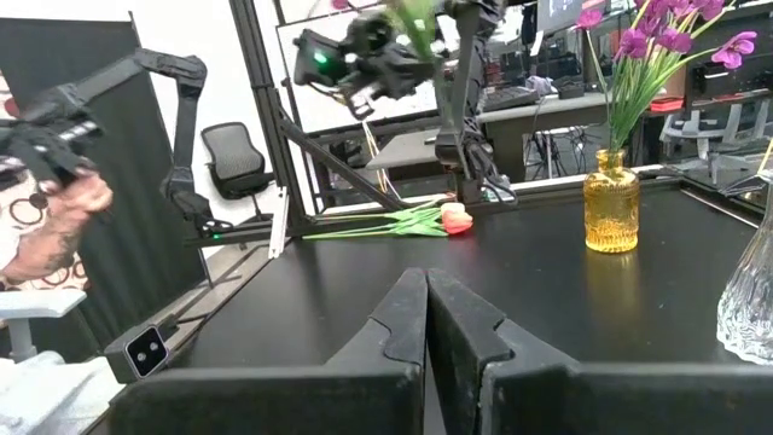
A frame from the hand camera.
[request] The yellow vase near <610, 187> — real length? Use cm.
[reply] 13.1 centimetres
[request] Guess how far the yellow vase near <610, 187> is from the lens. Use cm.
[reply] 49.8 centimetres
